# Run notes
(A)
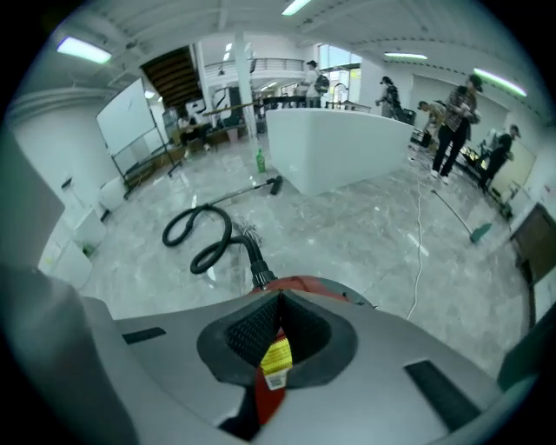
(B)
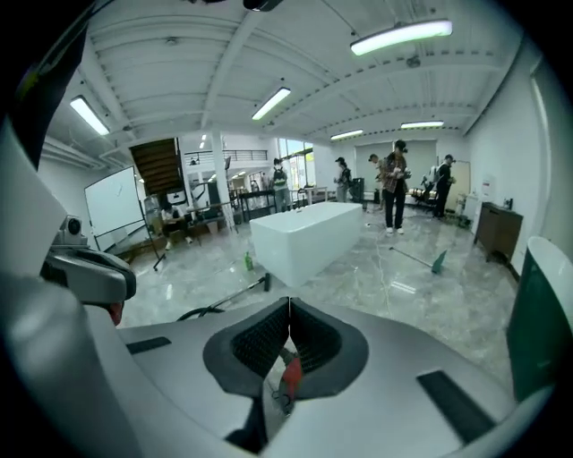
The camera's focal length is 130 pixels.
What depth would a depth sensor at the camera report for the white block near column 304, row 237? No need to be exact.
115cm
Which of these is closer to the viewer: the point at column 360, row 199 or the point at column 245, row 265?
the point at column 245, row 265
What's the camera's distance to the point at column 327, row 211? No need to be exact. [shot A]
85cm
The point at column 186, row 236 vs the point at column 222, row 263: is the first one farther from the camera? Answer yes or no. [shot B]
yes
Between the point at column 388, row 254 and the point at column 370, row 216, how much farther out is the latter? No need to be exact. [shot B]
167cm
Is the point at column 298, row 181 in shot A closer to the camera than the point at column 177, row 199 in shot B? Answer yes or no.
yes
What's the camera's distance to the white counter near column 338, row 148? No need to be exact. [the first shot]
75cm
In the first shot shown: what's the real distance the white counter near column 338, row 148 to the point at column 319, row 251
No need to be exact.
67cm
